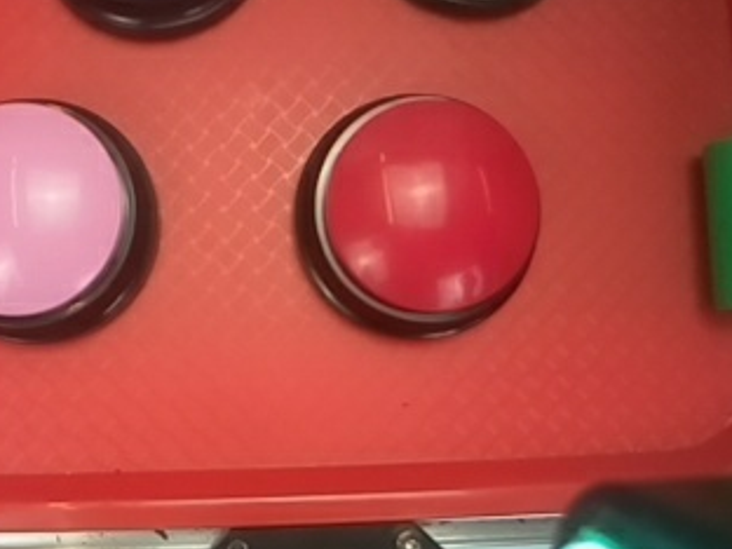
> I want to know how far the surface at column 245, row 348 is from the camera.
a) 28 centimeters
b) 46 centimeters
a
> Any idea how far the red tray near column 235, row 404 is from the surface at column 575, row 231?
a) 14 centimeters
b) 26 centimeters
a
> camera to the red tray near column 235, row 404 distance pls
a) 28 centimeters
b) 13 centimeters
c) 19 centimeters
a
